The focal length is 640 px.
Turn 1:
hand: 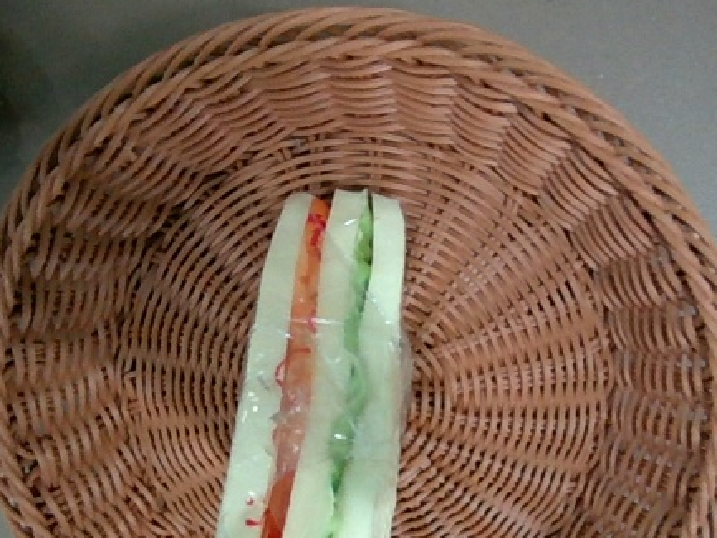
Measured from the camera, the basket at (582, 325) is 26.3 centimeters away.
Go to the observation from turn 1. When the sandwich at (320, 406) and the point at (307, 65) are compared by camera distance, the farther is the point at (307, 65).
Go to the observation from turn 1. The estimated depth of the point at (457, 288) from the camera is 26.5 centimeters.
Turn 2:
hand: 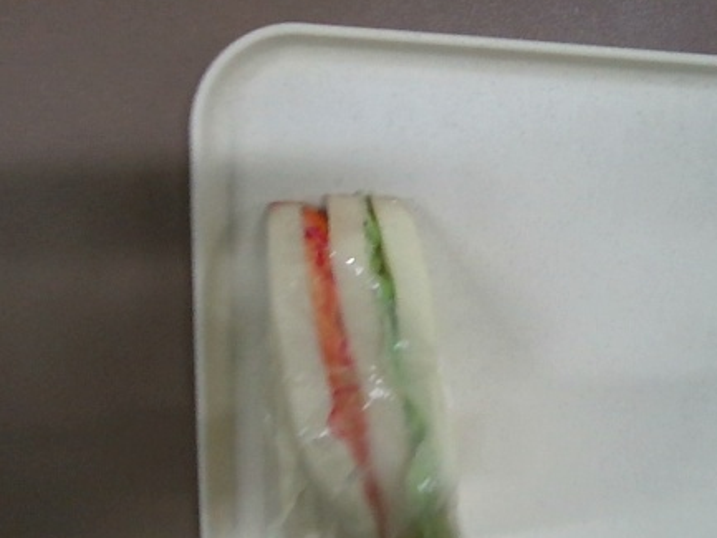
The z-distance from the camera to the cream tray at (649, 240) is 23.4 centimeters.
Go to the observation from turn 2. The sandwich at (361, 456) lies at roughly 15.7 centimeters from the camera.
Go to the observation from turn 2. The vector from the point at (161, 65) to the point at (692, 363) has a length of 22.5 centimeters.
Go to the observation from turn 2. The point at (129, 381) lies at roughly 24.8 centimeters from the camera.
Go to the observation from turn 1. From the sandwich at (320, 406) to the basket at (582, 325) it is 12.5 centimeters.
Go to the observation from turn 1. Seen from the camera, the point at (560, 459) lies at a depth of 27.1 centimeters.
